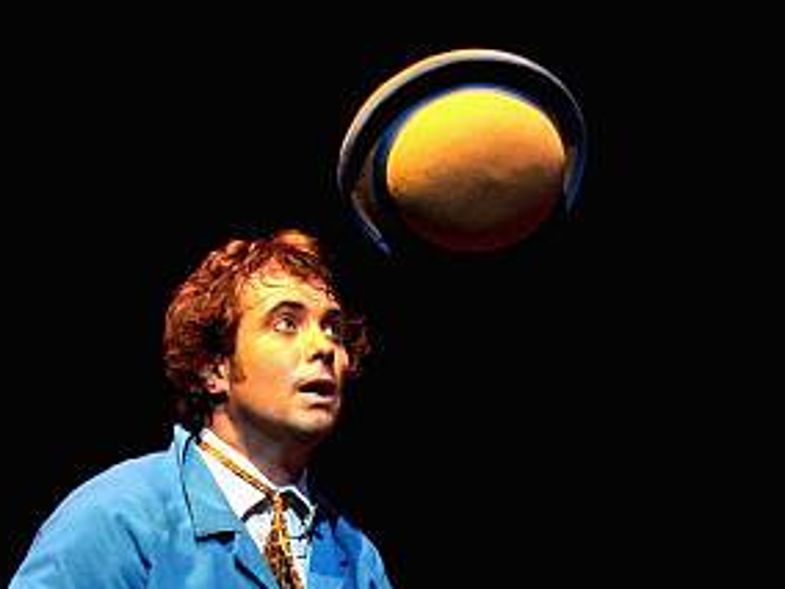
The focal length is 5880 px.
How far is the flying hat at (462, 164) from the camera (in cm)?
593.4
